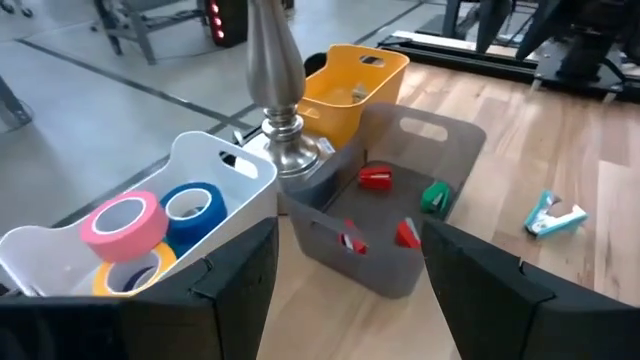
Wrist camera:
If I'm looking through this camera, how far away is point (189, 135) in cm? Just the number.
34.9
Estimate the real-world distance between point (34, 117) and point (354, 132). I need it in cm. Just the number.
289.4
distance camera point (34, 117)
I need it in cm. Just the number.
232.7
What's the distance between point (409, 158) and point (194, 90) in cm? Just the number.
257.5
